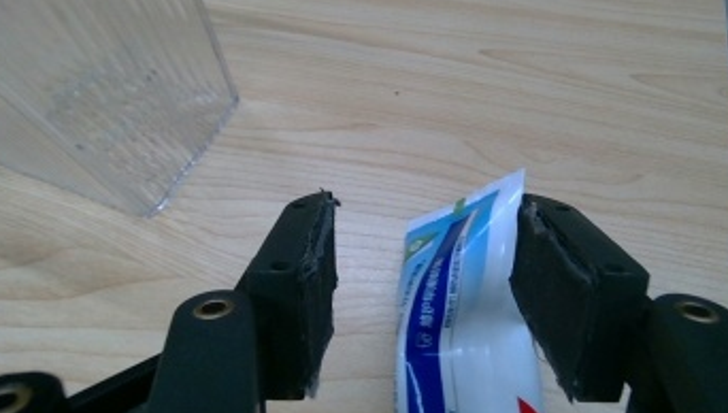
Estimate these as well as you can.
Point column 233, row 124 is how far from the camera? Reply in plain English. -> About 233 mm.
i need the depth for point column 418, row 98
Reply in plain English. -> Roughly 228 mm.
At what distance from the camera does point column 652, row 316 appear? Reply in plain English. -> About 67 mm.
